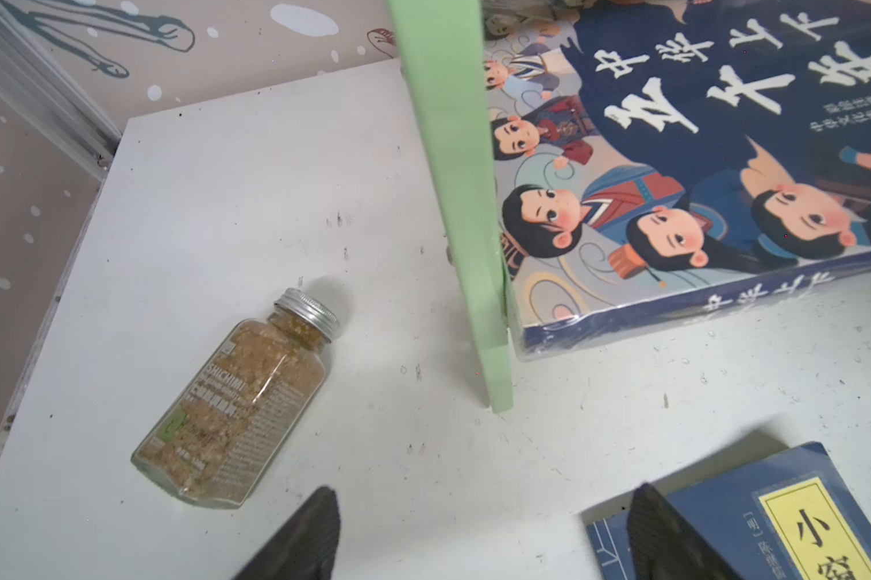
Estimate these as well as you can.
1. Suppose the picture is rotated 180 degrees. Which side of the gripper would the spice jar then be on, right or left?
right
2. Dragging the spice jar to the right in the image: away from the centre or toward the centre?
toward the centre
